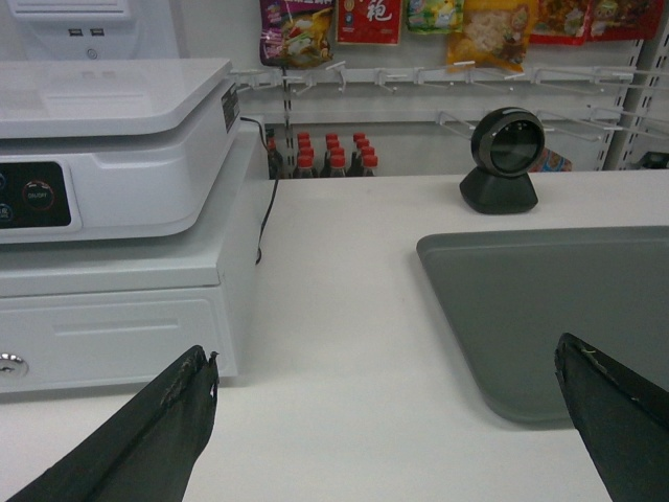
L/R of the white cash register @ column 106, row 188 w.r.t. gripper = left
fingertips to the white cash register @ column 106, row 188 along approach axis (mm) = 152
